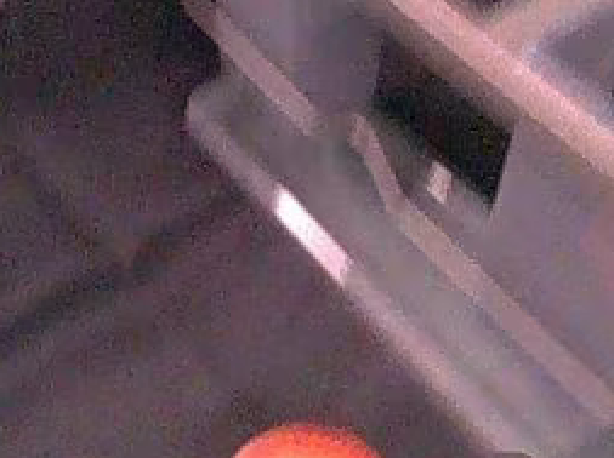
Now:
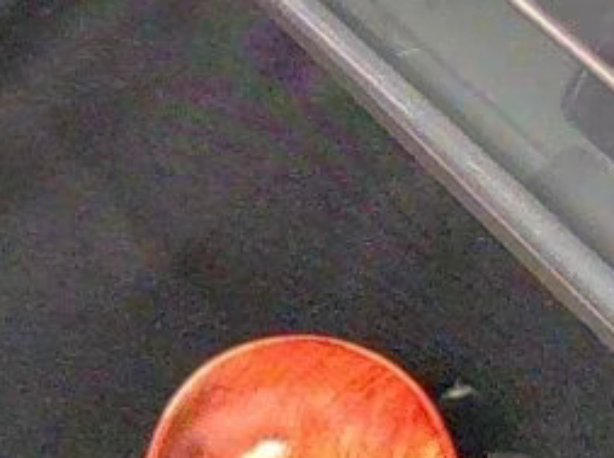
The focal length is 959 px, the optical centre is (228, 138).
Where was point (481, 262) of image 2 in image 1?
[430, 416]
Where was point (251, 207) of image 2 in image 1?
[287, 371]
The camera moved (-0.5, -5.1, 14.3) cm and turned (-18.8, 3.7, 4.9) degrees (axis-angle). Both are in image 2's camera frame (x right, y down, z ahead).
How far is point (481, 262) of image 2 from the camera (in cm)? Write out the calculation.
Match in image 1: (430, 416)
Lens distortion: small
With the camera's turn undone = (430, 416) rotated by (18.8, -3.7, -4.9) degrees = (368, 78)
Disparity in y = 78 - 262 = -184 px
Pixels from centre = 78 - 138 = -60 px
Depth = (focal length * move down - pixels from centre * move ahead) / disparity = (959 * (-5.1) - (-60) * 14.3) / (-184) = (-4890.9 - (-858)) / (-184) = -4032.9 / (-184) = 21.9 cm
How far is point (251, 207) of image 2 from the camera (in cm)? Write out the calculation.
Match in image 1: (287, 371)
Lens distortion: small
With the camera's turn undone = (287, 371) rotated by (18.8, -3.7, -4.9) degrees = (230, 49)
Disparity in y = 49 - 207 = -158 px
Pixels from centre = 49 - 138 = -89 px
Depth = (focal length * move down - pixels from centre * move ahead) / disparity = (959 * (-5.1) - (-89) * 14.3) / (-158) = (-4890.9 - (-1272.7)) / (-158) = -3618.2 / (-158) = 22.9 cm
